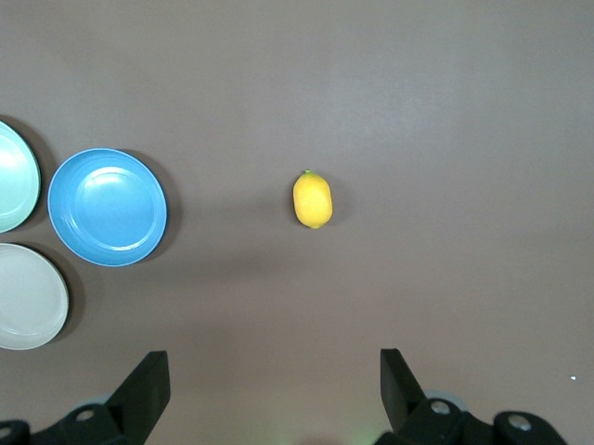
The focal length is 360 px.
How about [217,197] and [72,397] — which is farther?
[72,397]

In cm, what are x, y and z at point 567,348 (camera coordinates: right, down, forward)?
(48.1, 22.3, 63.8)

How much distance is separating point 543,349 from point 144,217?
741 millimetres

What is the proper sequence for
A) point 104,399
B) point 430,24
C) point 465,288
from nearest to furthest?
point 430,24, point 465,288, point 104,399

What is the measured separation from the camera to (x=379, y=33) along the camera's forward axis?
0.55 m

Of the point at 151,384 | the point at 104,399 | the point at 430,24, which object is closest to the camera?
the point at 151,384

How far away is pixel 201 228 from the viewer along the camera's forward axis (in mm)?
616

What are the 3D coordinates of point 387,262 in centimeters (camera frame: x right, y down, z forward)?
(15.1, 6.7, 61.8)

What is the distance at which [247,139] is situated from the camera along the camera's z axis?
58.4 cm

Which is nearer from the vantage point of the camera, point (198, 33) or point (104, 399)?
point (198, 33)

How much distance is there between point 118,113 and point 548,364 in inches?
34.20

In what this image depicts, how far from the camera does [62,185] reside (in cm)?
58.9

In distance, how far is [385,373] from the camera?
140 millimetres

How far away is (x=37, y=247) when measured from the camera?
63.3 cm

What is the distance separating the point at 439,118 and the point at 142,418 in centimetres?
57.4

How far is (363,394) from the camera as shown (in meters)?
0.67

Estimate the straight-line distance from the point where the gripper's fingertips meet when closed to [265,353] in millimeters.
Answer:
528

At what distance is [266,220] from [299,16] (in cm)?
32.3

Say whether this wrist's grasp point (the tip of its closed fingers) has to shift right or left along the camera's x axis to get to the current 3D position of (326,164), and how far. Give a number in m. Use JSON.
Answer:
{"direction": "right", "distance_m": 0.055}

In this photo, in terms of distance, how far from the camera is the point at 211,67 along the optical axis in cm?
56.3

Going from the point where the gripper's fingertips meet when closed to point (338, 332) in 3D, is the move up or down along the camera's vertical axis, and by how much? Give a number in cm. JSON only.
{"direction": "down", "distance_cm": 13.5}

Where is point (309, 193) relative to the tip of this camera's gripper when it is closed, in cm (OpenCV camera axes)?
(2.6, -10.6, 38.1)

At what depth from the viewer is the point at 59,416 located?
69.9 cm

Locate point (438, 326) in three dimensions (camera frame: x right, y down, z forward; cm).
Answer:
(24.8, 18.3, 63.7)

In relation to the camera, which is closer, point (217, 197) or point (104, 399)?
point (217, 197)

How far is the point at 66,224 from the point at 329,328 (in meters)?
0.49

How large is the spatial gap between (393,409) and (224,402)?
643mm
